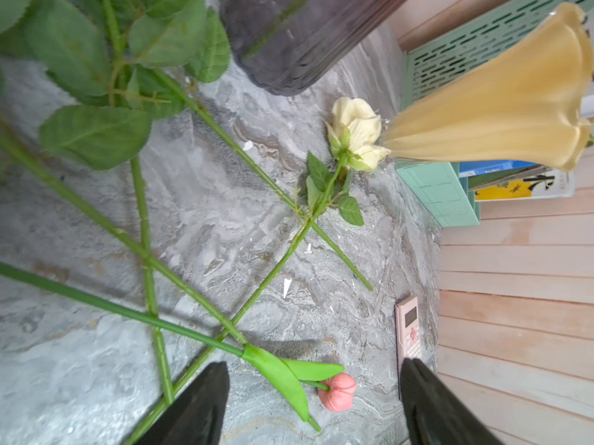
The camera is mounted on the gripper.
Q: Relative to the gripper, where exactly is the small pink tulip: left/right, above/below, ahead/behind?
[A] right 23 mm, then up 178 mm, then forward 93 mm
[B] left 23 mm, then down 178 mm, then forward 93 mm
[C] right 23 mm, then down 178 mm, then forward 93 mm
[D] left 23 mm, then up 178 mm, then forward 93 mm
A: C
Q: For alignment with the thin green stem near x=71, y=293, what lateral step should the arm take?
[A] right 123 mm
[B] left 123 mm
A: B
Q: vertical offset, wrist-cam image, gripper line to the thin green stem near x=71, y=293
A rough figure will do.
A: up 3 mm
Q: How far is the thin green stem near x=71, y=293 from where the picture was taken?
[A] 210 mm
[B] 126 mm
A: B
